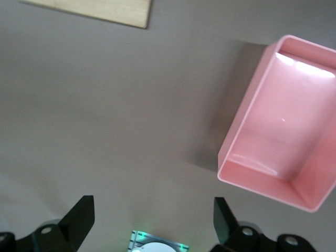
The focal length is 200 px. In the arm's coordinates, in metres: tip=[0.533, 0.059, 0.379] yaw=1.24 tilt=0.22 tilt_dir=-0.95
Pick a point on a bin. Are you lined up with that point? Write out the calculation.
Bin: pixel (246, 141)
Where the gripper would land: (182, 107)
Error right in the picture ≈ 0.168 m
Error up in the picture ≈ -0.089 m
Picture right, in the arm's axes = (cos(yaw), sin(yaw)) = (cos(1.24), sin(1.24)) = (0.325, 0.946)
Picture up, in the arm's axes = (-sin(yaw), cos(yaw)) = (-0.946, 0.325)
Move = error right × picture right + error up × picture up = 0.168 × (0.325, 0.946) + (-0.089) × (-0.946, 0.325) = (0.139, 0.130) m
Target = tip + move = (0.533, 0.059) + (0.139, 0.130) = (0.672, 0.189) m
Length of the move = √(0.139² + 0.130²) = 0.190 m
Lined up (within 0.02 m)? 0.190 ≥ 0.02, so no
